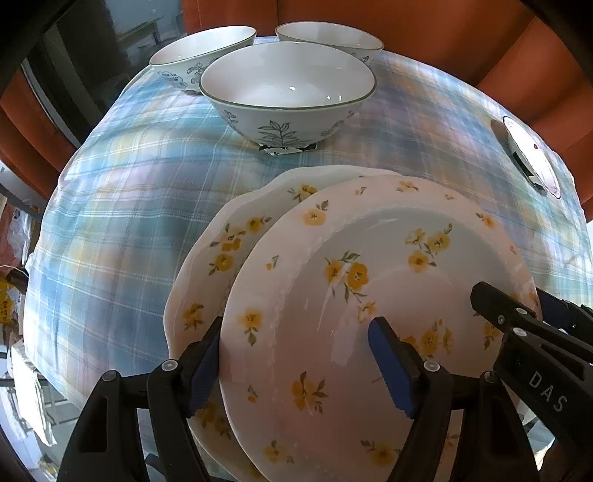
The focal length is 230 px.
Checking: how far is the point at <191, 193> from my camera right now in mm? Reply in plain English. Estimated at 157 mm.
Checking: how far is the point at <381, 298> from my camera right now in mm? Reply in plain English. Estimated at 122 mm.
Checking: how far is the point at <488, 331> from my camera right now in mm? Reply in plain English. Estimated at 106 mm.
